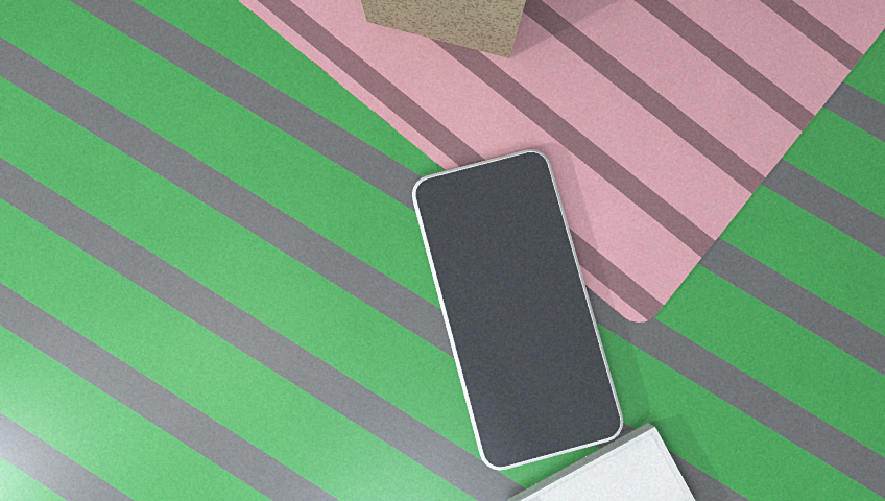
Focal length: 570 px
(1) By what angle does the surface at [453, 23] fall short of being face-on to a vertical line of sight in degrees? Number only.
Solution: 90
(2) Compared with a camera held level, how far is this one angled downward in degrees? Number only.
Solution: 85
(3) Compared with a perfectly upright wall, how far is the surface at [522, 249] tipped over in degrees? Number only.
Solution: 90
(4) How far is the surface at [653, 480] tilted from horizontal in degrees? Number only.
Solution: 0
